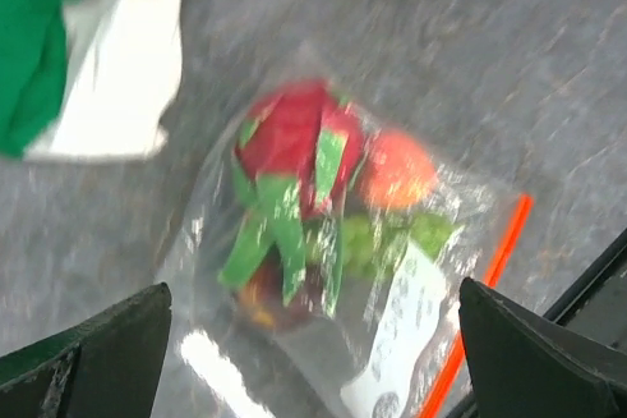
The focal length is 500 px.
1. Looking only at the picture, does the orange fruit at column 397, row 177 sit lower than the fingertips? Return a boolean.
False.
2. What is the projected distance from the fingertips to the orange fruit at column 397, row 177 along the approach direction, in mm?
~193 mm.
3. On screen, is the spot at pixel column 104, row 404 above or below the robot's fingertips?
Below.
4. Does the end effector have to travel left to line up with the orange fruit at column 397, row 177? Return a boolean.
False
